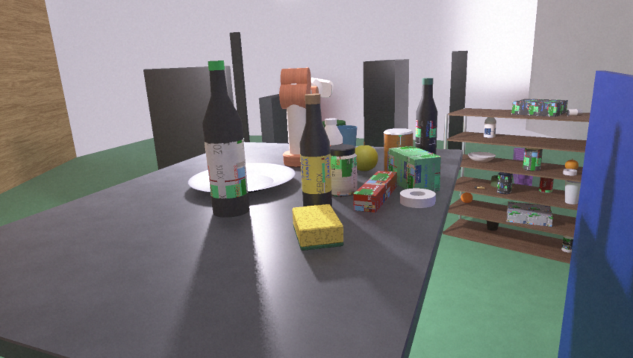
> How far does the camera sit from the box at (415, 168)? A rough figure will do.
91 cm
> Give the depth of the spot at (44, 333) relative to the camera. A rough figure will do.
49 cm
> How far away from the viewer does the sponge at (317, 227) sit? A rough figure will do.
67 cm
> i need the depth for the bottle at (426, 119)
A rough figure will do.
118 cm
